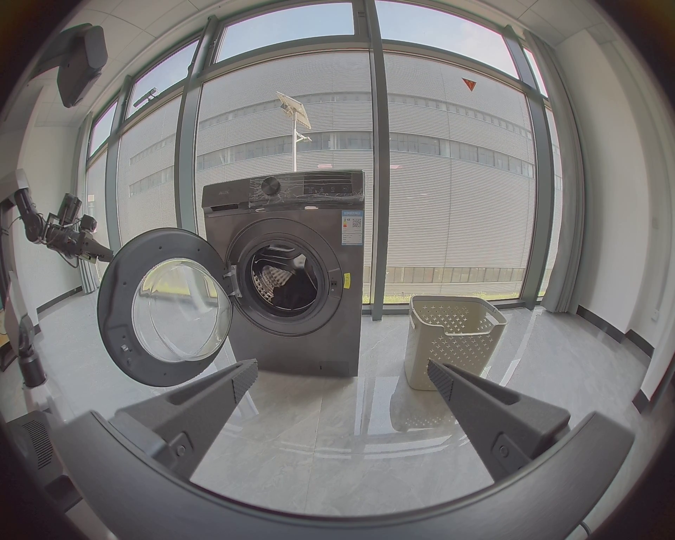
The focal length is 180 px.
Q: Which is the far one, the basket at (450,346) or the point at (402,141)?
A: point at (402,141)
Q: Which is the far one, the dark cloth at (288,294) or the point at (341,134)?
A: point at (341,134)
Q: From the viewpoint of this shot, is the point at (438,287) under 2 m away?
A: yes
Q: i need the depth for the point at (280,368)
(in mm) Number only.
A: 745
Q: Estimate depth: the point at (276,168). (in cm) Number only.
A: 110.1
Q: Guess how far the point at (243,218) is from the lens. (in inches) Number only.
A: 22.1
